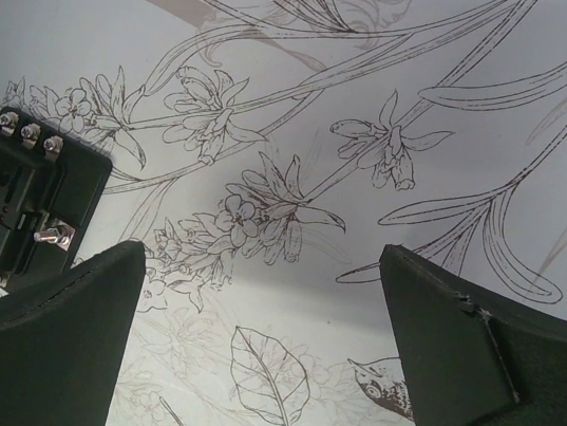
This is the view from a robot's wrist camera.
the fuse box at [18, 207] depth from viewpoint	18.5 centimeters
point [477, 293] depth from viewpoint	10.2 centimeters
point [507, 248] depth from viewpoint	16.0 centimeters
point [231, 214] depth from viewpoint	18.4 centimeters
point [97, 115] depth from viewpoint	19.8 centimeters
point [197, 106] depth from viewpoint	18.7 centimeters
